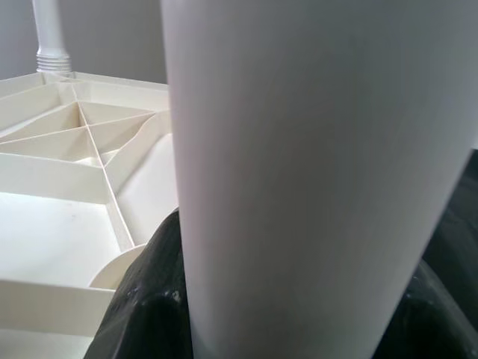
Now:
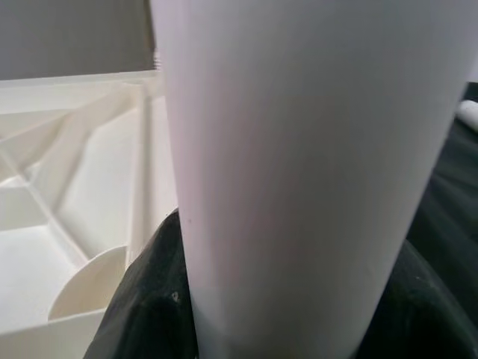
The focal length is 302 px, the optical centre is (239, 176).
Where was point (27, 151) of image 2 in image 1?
[108, 139]
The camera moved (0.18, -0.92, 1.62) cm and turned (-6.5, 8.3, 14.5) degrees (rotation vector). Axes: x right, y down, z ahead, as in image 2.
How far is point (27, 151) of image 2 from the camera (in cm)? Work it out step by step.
Same point in image 1: (108, 139)
Lens distortion: small
Without the rotation = (108, 139) rotated by (6.5, -8.3, -14.5) degrees = (40, 143)
Parallax in x = 40 - 27 = 13 px
Pixels from centre = 40 - 239 = -199 px
Depth = (focal length * move right - pixels from centre * move ahead) / parallax = (302 * 0.18 - (-199) * 1.62) / 13 = (54.36 - (-322.38)) / 13 = 376.74 / 13 = 29.0 cm
